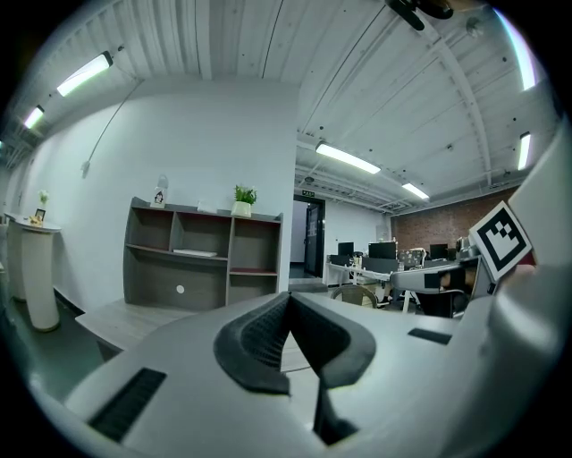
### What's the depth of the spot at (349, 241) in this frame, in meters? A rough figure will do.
approximately 3.81 m

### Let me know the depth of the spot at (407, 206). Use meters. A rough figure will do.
approximately 3.52 m

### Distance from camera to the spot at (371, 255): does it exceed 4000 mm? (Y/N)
N

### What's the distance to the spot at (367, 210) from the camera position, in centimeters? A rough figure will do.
approximately 411 cm

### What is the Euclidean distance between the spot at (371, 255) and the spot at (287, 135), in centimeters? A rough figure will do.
approximately 240 cm

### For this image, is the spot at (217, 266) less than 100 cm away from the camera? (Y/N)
Y

